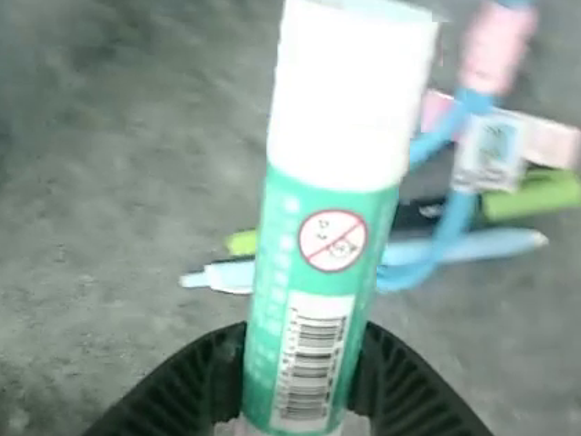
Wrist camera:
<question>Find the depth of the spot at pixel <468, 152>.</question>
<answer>roughly 9.2 in</answer>
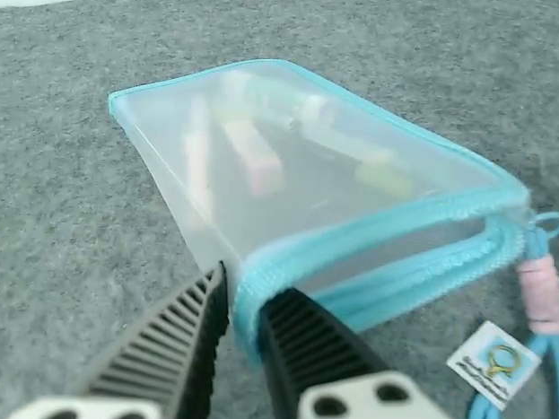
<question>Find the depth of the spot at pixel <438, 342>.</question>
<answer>roughly 7.1 in</answer>
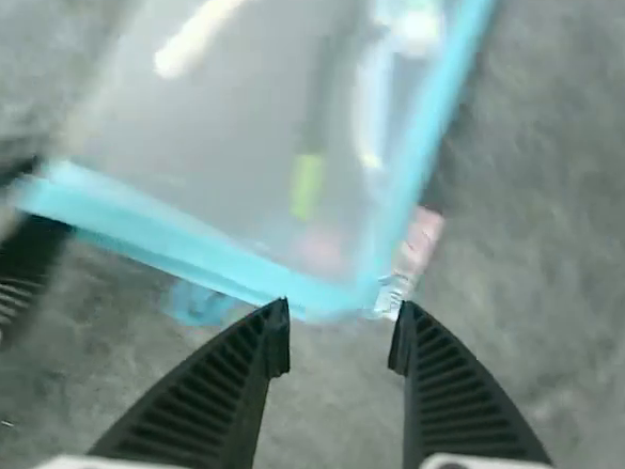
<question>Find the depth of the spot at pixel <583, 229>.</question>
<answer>roughly 9.7 in</answer>
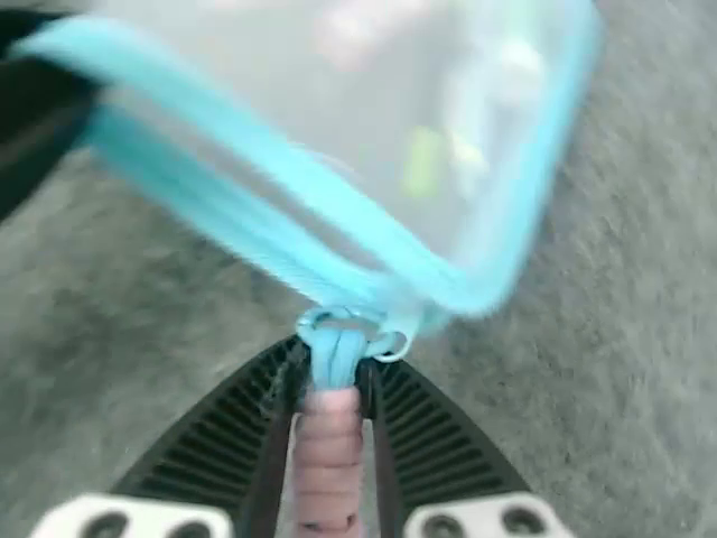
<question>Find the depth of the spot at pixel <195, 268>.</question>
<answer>roughly 8.4 in</answer>
